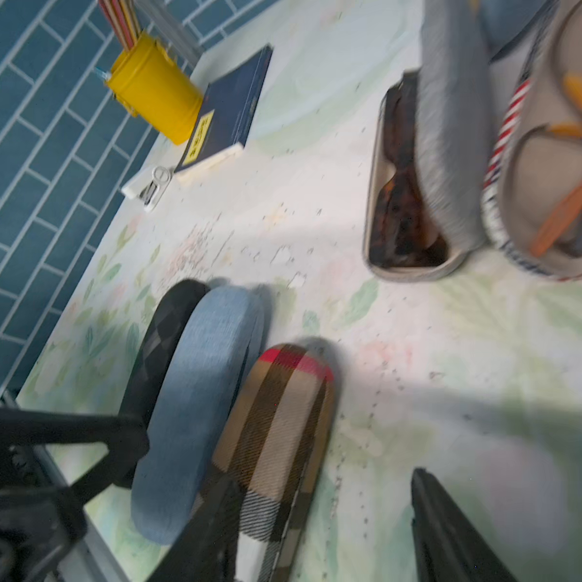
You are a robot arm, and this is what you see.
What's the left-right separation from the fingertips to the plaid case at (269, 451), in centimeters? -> 2.9 left
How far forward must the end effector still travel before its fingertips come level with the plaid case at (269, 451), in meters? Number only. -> 0.056
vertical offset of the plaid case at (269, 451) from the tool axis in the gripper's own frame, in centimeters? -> 5.3 down
